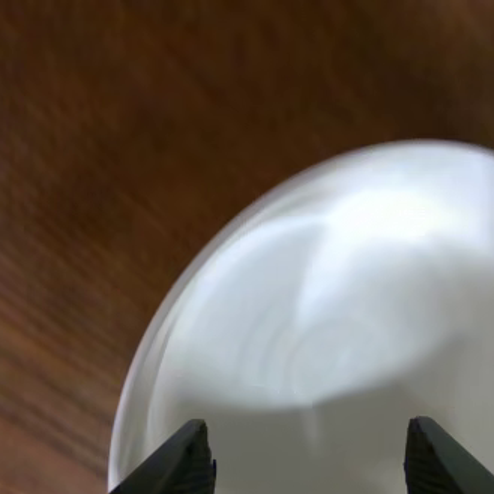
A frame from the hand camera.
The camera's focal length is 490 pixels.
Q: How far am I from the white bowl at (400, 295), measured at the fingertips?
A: roughly 2.5 in
